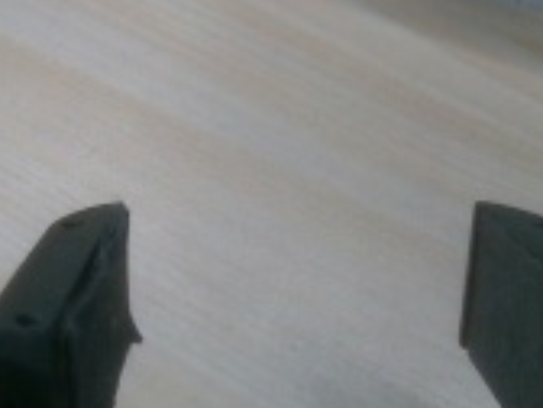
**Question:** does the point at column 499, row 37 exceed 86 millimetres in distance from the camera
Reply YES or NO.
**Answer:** YES.

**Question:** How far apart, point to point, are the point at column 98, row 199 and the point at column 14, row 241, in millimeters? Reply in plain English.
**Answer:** Just about 22 millimetres.

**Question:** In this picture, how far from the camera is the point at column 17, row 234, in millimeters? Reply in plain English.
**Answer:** Its depth is about 162 millimetres.

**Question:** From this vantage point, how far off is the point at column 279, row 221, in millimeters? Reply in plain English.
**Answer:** 160 millimetres from the camera.

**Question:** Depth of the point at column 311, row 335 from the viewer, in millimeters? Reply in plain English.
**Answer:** The camera is 146 millimetres from the point at column 311, row 335.

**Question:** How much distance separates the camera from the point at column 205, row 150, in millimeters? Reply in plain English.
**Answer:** Somewhere near 170 millimetres.

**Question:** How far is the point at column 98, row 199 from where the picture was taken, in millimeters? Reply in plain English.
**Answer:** I'd say 165 millimetres.

